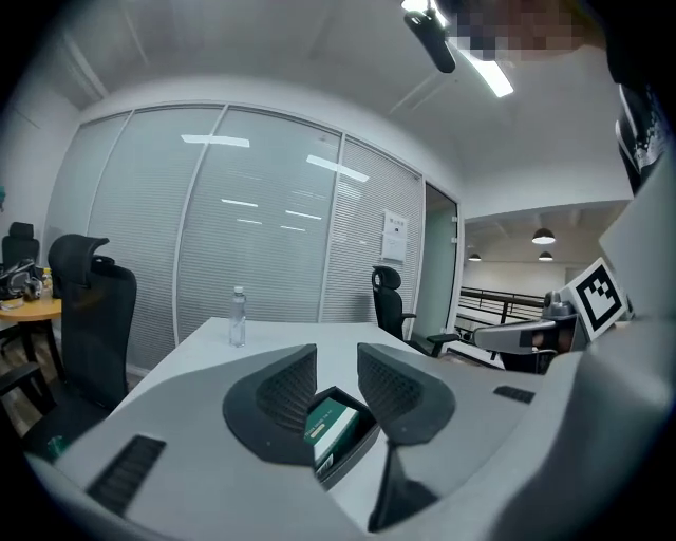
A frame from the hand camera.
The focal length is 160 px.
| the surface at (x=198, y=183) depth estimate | 85.2 cm |
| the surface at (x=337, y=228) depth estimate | 127.3 cm |
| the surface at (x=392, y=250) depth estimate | 149.2 cm |
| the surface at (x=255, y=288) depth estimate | 105.0 cm |
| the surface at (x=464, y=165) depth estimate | 204.8 cm |
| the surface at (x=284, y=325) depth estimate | 82.8 cm |
